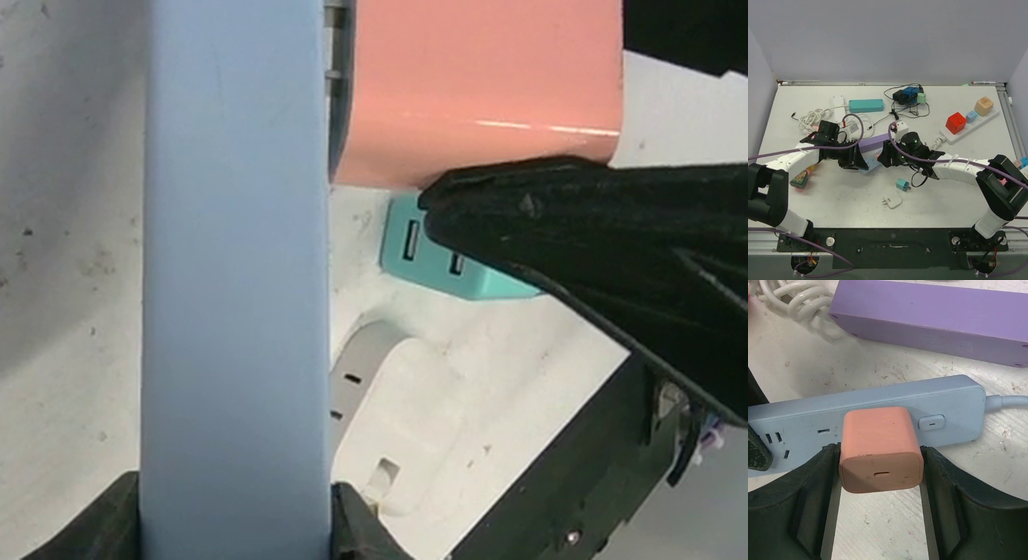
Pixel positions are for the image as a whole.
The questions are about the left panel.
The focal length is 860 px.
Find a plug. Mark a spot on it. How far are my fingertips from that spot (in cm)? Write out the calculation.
Where the fingertips would meet: at (241, 496), depth ≈ 14.9 cm
Plug: at (476, 42), depth ≈ 12.7 cm
Forward = object depth - fingertip depth = 12.7 - 14.9 = -2.2 cm
Right of the fingertips ≈ 3.6 cm
Down from the fingertips ≈ -7.0 cm
Straight-line distance = √(forward² + right² + down²) = √((-2.2)² + 3.6² + (-7.0)²) = 8.2 cm
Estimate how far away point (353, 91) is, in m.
0.125
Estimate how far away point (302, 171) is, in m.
0.121
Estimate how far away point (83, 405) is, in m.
0.211
